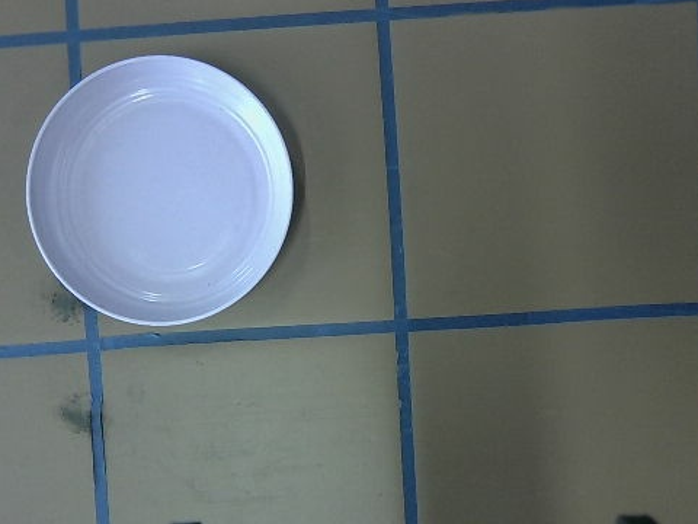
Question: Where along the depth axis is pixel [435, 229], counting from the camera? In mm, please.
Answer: ~517 mm

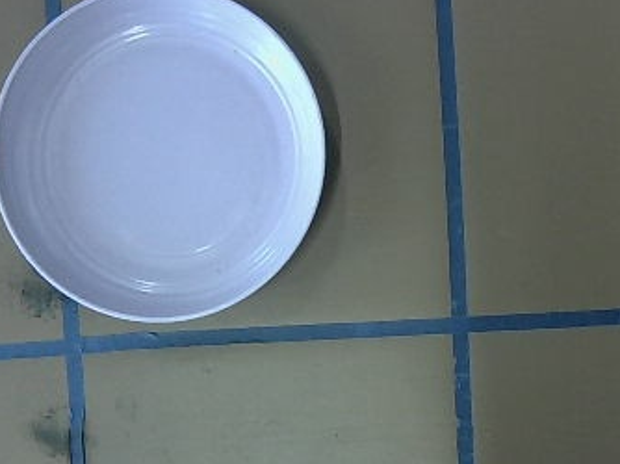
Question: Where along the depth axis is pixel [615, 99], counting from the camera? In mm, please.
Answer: ~511 mm

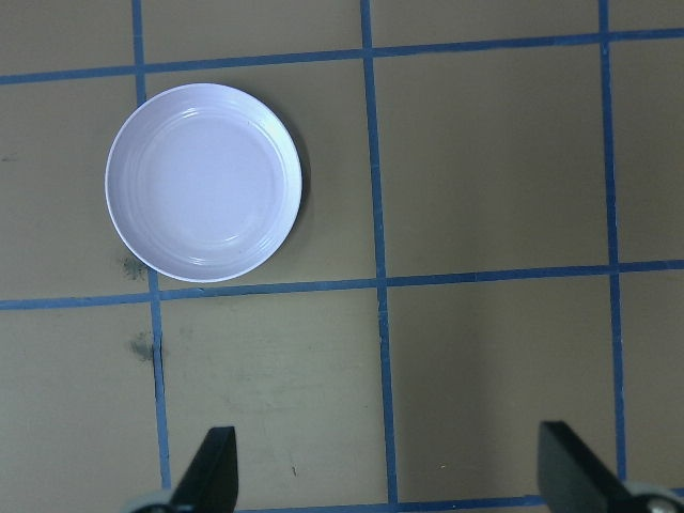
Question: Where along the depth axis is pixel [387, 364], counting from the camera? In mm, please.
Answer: ~518 mm

